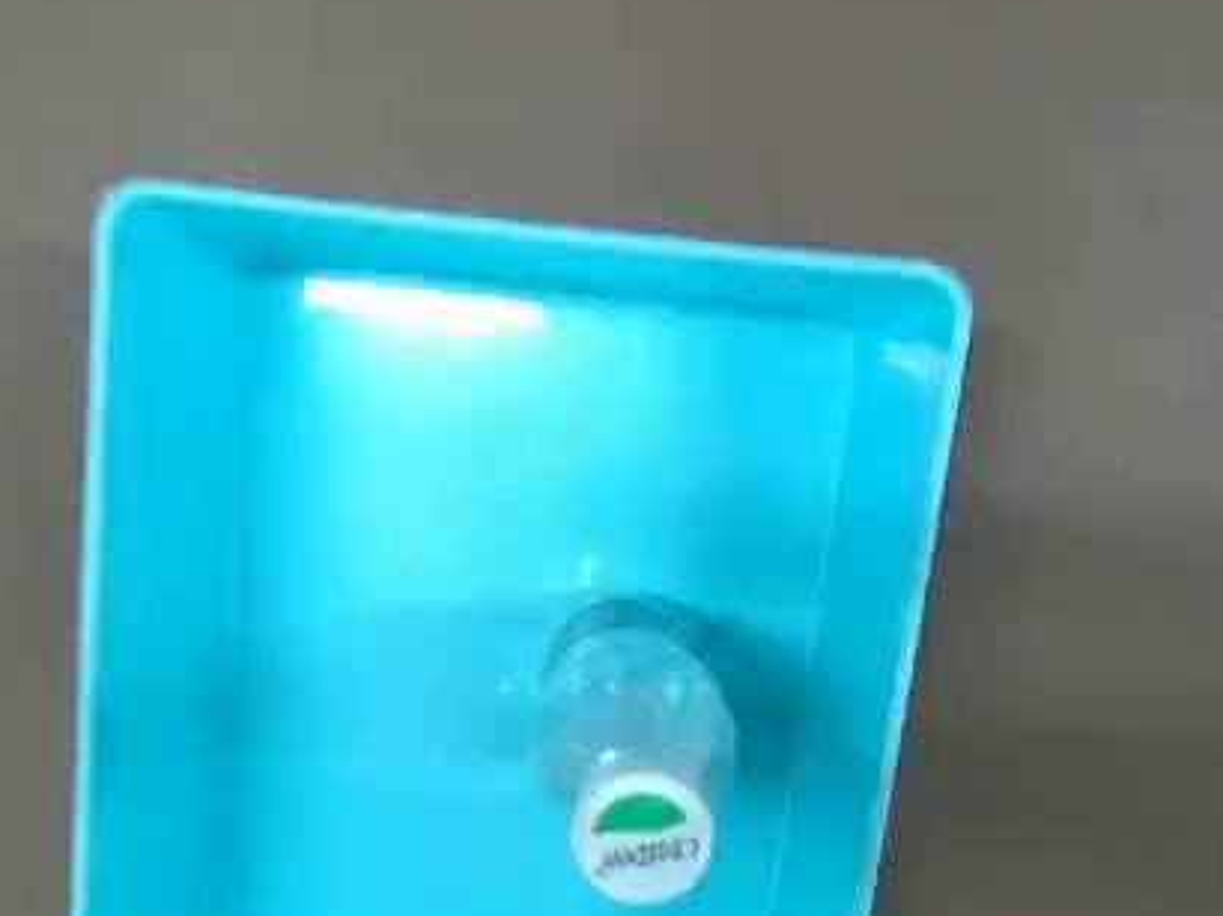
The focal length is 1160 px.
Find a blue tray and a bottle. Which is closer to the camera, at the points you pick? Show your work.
Blue tray: pixel (392, 440), depth ~ 42.2 cm
Bottle: pixel (636, 717), depth ~ 28.3 cm
Compare the depths: 28.3 < 42.2
Closer: bottle
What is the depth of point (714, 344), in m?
0.411
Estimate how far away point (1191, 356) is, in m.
0.404
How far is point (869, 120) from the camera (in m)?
0.396
